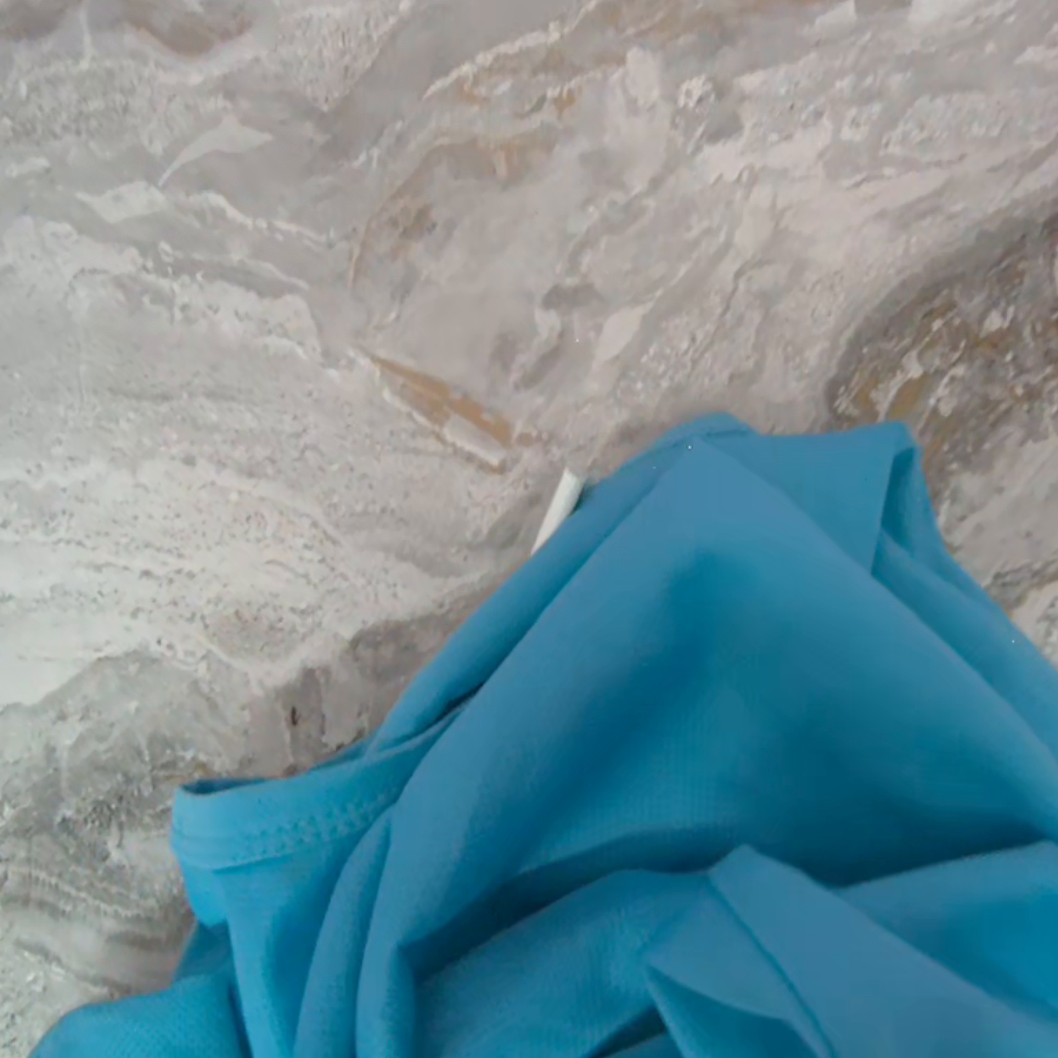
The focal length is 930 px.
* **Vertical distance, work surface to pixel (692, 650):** 58 millimeters
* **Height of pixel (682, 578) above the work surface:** 61 millimeters
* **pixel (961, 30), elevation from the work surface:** 0 millimeters
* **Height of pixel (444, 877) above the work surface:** 66 millimeters
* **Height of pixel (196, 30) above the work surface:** 0 millimeters
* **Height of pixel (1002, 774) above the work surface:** 51 millimeters
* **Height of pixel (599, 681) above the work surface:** 62 millimeters
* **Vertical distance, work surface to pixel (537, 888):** 56 millimeters
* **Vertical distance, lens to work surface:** 220 millimeters
